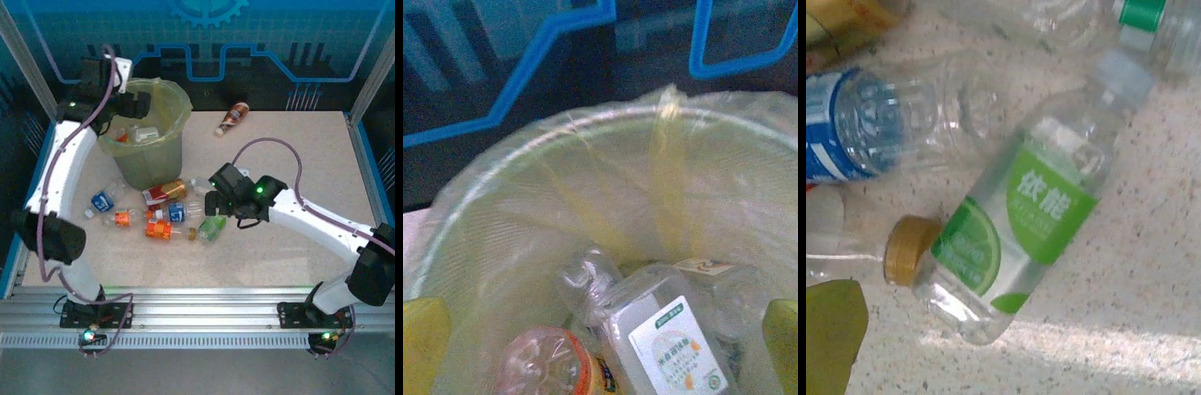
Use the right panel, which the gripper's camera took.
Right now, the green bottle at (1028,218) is 10.1 cm from the gripper tips.
